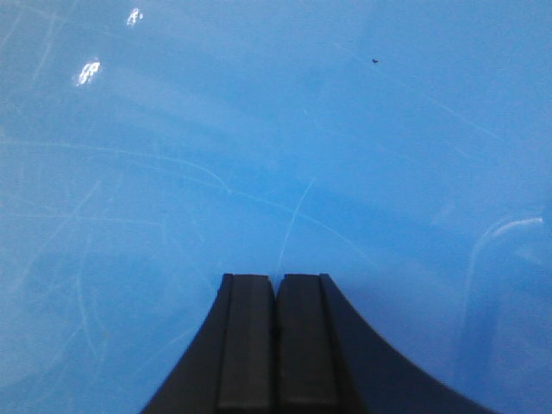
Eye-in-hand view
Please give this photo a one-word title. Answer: Scratches
how far between point (x=286, y=202) and point (x=491, y=268)
[cm] Answer: 7.1cm
Next, the distance between point (x=406, y=42) and the point near (x=276, y=130). [cm] Answer: 5.5cm
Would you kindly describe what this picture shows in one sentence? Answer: A close-up of a glossy, scratched blue surface with a few bright reflections and a small dark speck, with the dark fingers of a gripper reaching in from the bottom edge.
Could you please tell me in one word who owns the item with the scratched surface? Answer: Unknown
